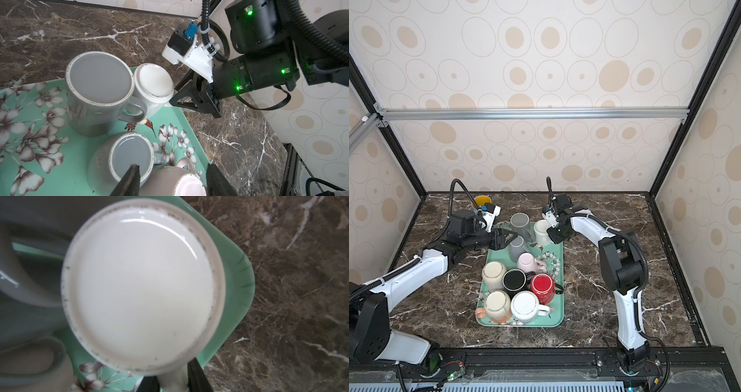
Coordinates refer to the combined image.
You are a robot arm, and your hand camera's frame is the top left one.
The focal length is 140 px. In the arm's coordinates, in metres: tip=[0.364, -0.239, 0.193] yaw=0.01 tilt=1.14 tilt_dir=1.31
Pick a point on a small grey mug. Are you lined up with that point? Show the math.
Small grey mug: pixel (127, 157)
Where the gripper would land if it went straight down: (118, 184)
Offset right in the picture ≈ -0.016 m, after correcting for the viewing angle (in raw pixels, the point is right of the landing spot)
Offset up in the picture ≈ 0.019 m
Picture right, in the arm's axes = (cos(yaw), sin(yaw)) = (cos(0.01), sin(0.01)) = (1.000, 0.010)
Picture up, in the arm's axes = (-sin(yaw), cos(yaw)) = (-0.010, 1.000)
Move = offset right × picture right + offset up × picture up = -0.016 × (1.000, 0.010) + 0.019 × (-0.010, 1.000) = (-0.016, 0.019) m
Goal = tip + move = (0.364, -0.239) + (-0.016, 0.019) = (0.348, -0.220) m
Distance to move = √((-0.016)² + 0.019²) = 0.025 m
Lined up (within 0.02 m)? 0.025 ≥ 0.02, so no
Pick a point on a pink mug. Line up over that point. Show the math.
Pink mug: pixel (176, 192)
Where the gripper would land if it went straight down: (118, 184)
Offset right in the picture ≈ 0.048 m
Offset up in the picture ≈ -0.010 m
Picture right, in the arm's axes = (cos(yaw), sin(yaw)) = (cos(0.01), sin(0.01)) = (1.000, 0.010)
Picture up, in the arm's axes = (-sin(yaw), cos(yaw)) = (-0.010, 1.000)
Move = offset right × picture right + offset up × picture up = 0.048 × (1.000, 0.010) + (-0.010) × (-0.010, 1.000) = (0.048, -0.010) m
Goal = tip + move = (0.364, -0.239) + (0.048, -0.010) = (0.412, -0.249) m
Distance to move = √(0.048² + (-0.010)²) = 0.049 m
Lined up already (within 0.02 m)? 0.049 ≥ 0.02, so no
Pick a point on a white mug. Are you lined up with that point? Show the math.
White mug: pixel (155, 82)
Where the gripper would land if it went straight down: (118, 184)
Offset right in the picture ≈ 0.015 m
Offset up in the picture ≈ 0.146 m
Picture right, in the arm's axes = (cos(yaw), sin(yaw)) = (cos(0.01), sin(0.01)) = (1.000, 0.010)
Picture up, in the arm's axes = (-sin(yaw), cos(yaw)) = (-0.010, 1.000)
Move = offset right × picture right + offset up × picture up = 0.015 × (1.000, 0.010) + 0.146 × (-0.010, 1.000) = (0.014, 0.146) m
Goal = tip + move = (0.364, -0.239) + (0.014, 0.146) = (0.378, -0.093) m
Distance to move = √(0.014² + 0.146²) = 0.147 m
Lined up (within 0.02 m)? 0.147 ≥ 0.02, so no
